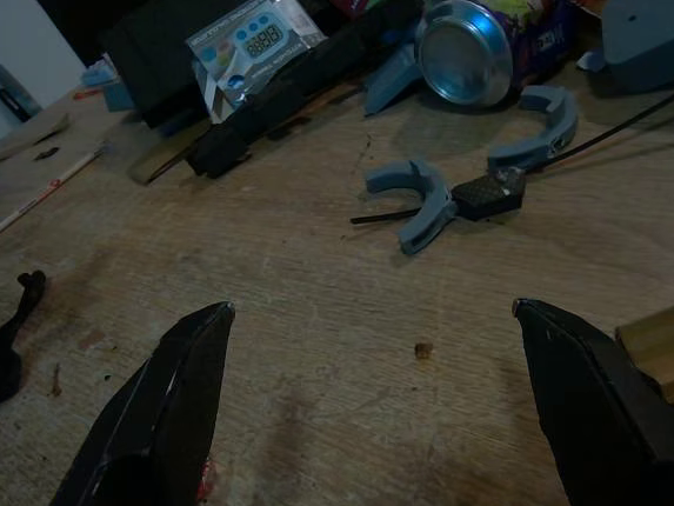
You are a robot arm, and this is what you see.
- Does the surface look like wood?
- Yes, it has a visible wood grain.
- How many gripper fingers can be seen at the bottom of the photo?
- Two fingers.
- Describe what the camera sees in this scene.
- A dim view of a worn wooden surface, with two dark gripper fingers reaching in from the bottom. Toward the back are a can lying on its side, grey C-shaped pieces next to a thin black rod, and a package showing a digital display. More dark items and clutter sit along the far edge.
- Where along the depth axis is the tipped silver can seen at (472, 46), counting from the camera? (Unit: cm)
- About 23.7 centimeters
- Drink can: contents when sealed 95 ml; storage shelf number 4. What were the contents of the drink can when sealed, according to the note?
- 95 ml
